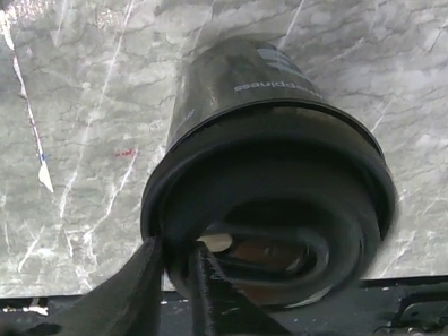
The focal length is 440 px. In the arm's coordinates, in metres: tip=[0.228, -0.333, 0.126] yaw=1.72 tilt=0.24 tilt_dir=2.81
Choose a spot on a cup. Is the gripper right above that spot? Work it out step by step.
Cup: pixel (269, 146)
Where the gripper would land: (176, 247)
Offset right in the image: about 0.028 m
Offset up in the image: about 0.037 m
Image right, in the arm's axes = (cos(yaw), sin(yaw)) = (cos(1.72), sin(1.72)) = (-0.149, 0.989)
Image up, in the arm's axes = (-sin(yaw), cos(yaw)) = (-0.989, -0.149)
Move = offset right * image right + offset up * image up = 0.028 * (-0.149, 0.989) + 0.037 * (-0.989, -0.149) = (-0.041, 0.022) m
New position = tip + move = (0.228, -0.333) + (-0.041, 0.022) = (0.187, -0.311) m
Length of the move = sqrt((-0.041)^2 + 0.022^2) = 0.047 m
Lined up (within 0.02 m)? 0.047 >= 0.02, so no
